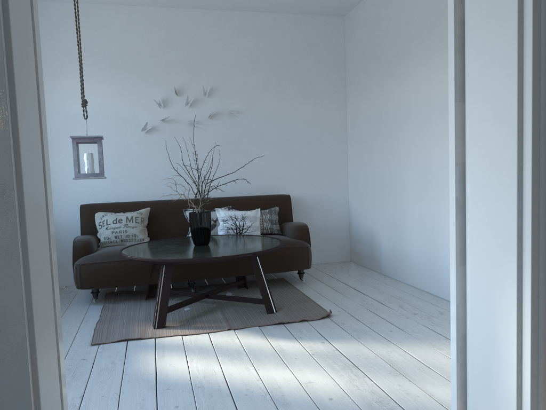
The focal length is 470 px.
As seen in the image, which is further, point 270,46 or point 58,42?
point 270,46

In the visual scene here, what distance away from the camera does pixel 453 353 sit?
1.67 metres

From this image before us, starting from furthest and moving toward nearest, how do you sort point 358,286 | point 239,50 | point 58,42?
point 239,50
point 58,42
point 358,286

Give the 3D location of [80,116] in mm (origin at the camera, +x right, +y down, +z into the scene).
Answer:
(-1927, -972, 4739)

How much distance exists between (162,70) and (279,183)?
172 cm

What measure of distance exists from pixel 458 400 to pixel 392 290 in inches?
98.7

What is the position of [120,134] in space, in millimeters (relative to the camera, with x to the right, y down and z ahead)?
(-1565, -807, 4842)

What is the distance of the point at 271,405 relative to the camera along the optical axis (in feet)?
7.05

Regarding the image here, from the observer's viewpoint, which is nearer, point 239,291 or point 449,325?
point 449,325

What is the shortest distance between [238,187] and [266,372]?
9.60 ft

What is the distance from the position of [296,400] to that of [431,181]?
236 cm

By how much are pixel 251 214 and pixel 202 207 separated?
971 mm

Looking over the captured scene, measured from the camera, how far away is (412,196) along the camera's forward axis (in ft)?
13.7

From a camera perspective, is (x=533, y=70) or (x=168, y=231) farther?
(x=168, y=231)

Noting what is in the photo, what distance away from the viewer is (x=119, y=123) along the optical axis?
483cm

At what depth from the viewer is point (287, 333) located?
3.12m

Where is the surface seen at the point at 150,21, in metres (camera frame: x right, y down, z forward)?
(-1.25, -1.97, 4.84)

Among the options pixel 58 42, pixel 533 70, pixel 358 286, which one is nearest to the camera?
pixel 533 70

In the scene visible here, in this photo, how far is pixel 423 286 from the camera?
4.09 m

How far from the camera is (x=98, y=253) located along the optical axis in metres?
4.05

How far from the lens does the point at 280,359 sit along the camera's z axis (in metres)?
2.70

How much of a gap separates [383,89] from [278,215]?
1.65 metres

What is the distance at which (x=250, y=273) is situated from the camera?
428 cm
